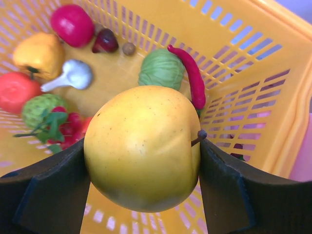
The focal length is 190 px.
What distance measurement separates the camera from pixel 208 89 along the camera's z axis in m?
0.421

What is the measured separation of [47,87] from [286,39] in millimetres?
377

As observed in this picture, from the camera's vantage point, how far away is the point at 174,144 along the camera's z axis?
0.101 meters

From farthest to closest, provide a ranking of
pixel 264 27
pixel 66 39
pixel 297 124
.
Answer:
pixel 66 39 → pixel 264 27 → pixel 297 124

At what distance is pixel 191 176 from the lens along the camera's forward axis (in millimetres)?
110

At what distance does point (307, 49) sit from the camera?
8.63 inches

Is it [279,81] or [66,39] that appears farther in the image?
[66,39]

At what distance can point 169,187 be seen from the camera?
102mm

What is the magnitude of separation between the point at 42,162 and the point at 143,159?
49 millimetres

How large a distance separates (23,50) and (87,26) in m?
0.122

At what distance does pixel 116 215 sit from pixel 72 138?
14.9 cm

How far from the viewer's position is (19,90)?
334 millimetres

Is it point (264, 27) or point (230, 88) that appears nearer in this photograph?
point (264, 27)

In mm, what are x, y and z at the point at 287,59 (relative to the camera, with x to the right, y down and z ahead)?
(175, -73, 245)

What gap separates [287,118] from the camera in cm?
19.9

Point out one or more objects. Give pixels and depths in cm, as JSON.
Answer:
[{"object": "round yellow fruit", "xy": [136, 126], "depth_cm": 9.9}, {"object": "yellow bell pepper", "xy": [39, 53], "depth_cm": 33.5}, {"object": "green cabbage", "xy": [161, 68], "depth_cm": 33.0}, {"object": "yellow basket", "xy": [253, 58], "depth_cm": 28.2}, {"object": "red fruit", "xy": [72, 24], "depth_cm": 35.0}, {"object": "red chili", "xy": [191, 73], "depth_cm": 36.6}]

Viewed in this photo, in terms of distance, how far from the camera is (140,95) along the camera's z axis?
11.2 centimetres

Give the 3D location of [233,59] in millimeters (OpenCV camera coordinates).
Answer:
(127, -91, 304)
